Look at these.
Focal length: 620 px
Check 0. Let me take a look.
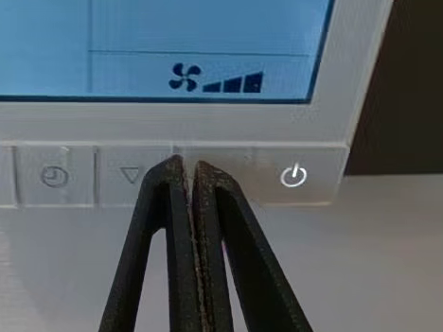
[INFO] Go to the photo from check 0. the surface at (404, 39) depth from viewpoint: 13 centimetres
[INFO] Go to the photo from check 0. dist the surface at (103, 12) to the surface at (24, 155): 3 centimetres
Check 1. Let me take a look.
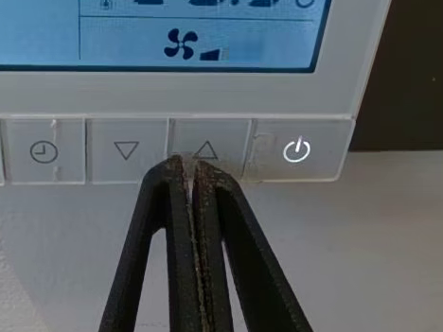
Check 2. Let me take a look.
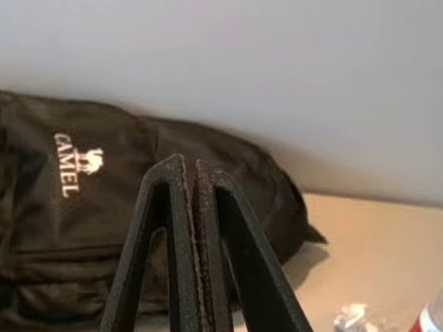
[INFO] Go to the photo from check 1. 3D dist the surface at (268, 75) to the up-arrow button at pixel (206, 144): 2 centimetres
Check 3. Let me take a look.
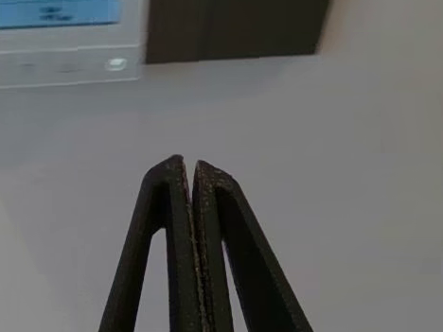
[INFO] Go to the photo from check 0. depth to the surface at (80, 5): 10 centimetres
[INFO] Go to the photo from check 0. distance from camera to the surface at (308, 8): 11 centimetres
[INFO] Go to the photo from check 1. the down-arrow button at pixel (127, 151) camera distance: 12 centimetres
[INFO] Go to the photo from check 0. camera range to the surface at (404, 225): 17 centimetres
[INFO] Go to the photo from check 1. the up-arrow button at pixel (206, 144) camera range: 12 centimetres
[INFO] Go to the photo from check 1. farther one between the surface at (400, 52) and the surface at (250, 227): the surface at (400, 52)
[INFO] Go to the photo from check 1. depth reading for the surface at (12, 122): 11 centimetres
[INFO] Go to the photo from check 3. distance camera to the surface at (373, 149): 35 centimetres
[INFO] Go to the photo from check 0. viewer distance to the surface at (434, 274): 18 centimetres
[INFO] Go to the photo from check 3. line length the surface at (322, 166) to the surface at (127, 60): 14 centimetres
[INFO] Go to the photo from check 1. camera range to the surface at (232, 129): 12 centimetres
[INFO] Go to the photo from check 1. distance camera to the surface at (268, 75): 12 centimetres
